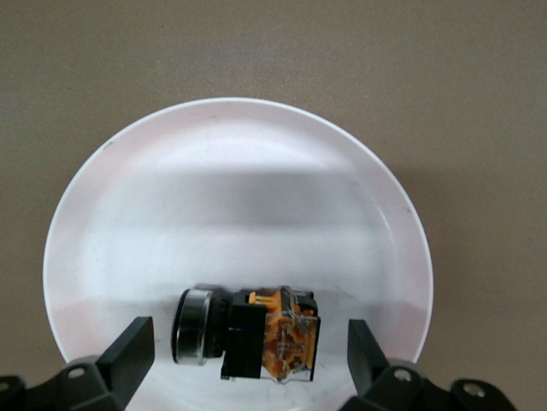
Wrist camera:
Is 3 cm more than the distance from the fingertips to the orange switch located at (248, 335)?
Yes
